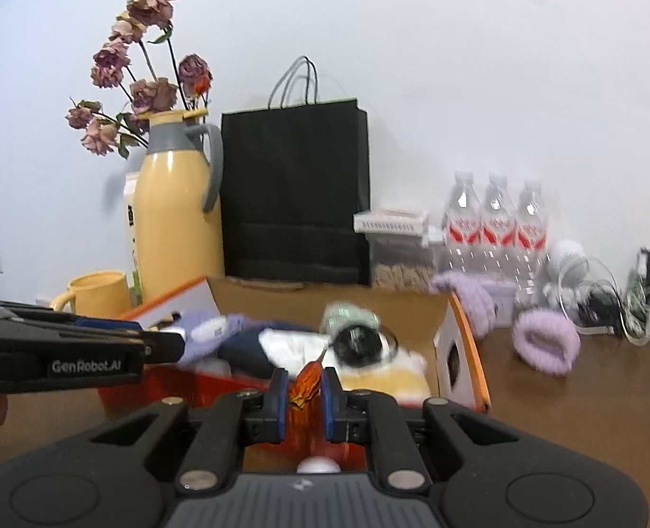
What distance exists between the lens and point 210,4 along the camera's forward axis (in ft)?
1.994

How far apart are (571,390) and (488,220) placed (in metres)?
0.314

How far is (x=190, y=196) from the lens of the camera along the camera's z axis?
458 millimetres

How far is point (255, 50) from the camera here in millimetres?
616

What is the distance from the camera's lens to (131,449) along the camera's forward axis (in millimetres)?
56

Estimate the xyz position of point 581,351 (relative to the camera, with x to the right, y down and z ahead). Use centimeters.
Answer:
(36.0, 11.2, 38.4)

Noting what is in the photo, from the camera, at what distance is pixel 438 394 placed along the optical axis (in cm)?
31.4

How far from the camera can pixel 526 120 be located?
51.7cm

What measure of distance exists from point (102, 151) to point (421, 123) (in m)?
0.568

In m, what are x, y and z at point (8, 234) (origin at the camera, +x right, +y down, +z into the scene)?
(-1.280, -0.155, 1.004)

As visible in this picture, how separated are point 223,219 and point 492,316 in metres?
0.461

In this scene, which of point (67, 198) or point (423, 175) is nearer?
point (423, 175)

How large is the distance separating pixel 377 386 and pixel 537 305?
474 mm

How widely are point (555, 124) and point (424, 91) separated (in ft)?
0.818

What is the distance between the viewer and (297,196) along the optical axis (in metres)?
0.555

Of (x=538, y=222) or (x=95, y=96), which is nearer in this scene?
(x=538, y=222)

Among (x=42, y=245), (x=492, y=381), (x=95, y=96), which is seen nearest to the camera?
(x=492, y=381)

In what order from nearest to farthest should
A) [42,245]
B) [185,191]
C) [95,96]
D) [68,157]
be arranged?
1. [185,191]
2. [95,96]
3. [68,157]
4. [42,245]

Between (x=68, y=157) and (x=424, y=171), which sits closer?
(x=424, y=171)

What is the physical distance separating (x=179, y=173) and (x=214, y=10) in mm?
471

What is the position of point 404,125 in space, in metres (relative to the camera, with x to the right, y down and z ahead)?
(0.143, -0.248, 0.584)

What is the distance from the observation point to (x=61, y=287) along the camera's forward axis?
945 millimetres

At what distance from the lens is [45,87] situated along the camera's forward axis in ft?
2.587
